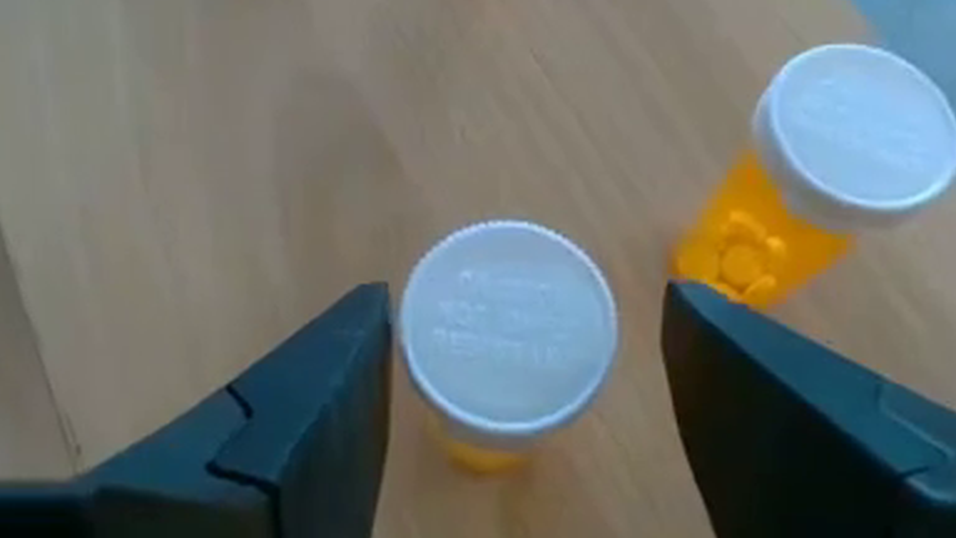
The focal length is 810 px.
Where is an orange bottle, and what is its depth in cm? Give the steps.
Location: (506, 337)
Edge pixels: (456, 232), (561, 428)
Size in the image = √((561 - 456)² + (428 - 232)²) = 222 px
True size ≈ 2.6 cm
Distance from the camera = focal length · true size / size in the image = 810 · 2.6 / 222 = 9.5 cm
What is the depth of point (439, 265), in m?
0.100
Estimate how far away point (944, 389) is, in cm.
15.5
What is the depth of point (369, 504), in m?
0.089
